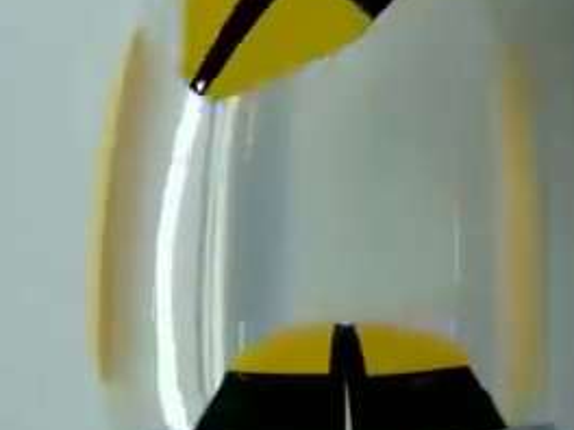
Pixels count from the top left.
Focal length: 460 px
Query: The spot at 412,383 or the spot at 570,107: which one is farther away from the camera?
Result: The more distant is the spot at 570,107.
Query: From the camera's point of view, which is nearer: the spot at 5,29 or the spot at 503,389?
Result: The spot at 503,389.
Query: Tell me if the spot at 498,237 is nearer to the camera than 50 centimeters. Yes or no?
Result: Yes.
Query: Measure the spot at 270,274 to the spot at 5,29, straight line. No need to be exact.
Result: The distance is about 26 centimeters.
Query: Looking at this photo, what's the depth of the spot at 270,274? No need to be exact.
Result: Its depth is about 22 centimeters.
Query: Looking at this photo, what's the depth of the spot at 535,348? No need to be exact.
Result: Maybe 19 centimeters.
